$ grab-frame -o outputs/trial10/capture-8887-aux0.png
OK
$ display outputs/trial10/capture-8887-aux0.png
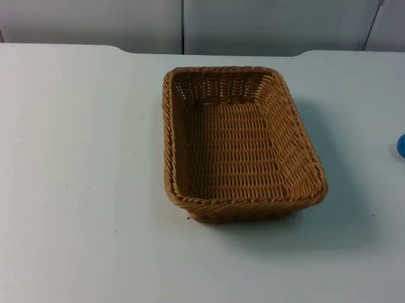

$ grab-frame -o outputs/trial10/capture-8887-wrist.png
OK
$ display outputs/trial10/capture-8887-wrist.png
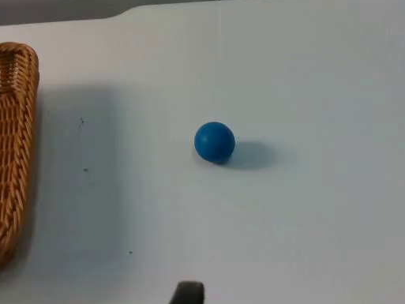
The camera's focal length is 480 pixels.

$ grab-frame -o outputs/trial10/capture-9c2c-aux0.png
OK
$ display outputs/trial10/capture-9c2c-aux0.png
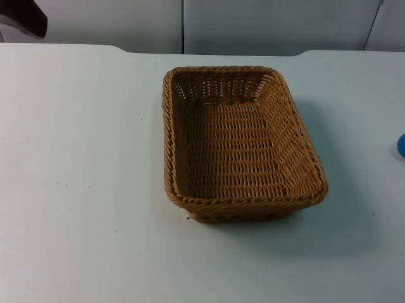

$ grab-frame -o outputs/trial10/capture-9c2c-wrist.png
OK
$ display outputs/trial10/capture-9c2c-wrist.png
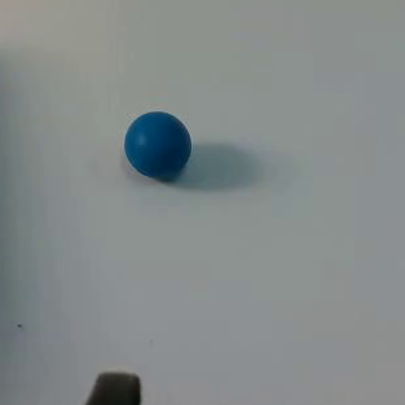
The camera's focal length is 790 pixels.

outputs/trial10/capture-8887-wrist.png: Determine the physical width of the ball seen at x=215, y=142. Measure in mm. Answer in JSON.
{"answer_mm": 43}
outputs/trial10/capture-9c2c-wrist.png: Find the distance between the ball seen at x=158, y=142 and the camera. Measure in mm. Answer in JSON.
{"answer_mm": 496}
